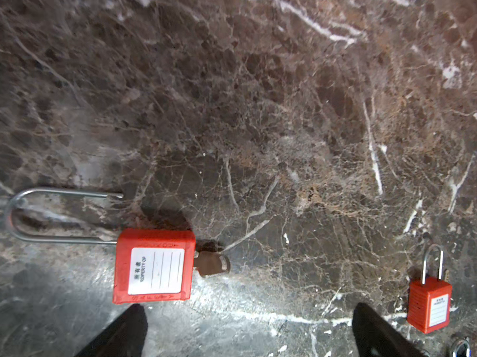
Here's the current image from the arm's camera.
finger alignment to the long steel shackle at x=63, y=240	Left 4 inches / up 0 inches
end effector lateral offset to the dull metal key at x=212, y=265	Left 1 inch
the dull metal key at x=212, y=265 depth	6 inches
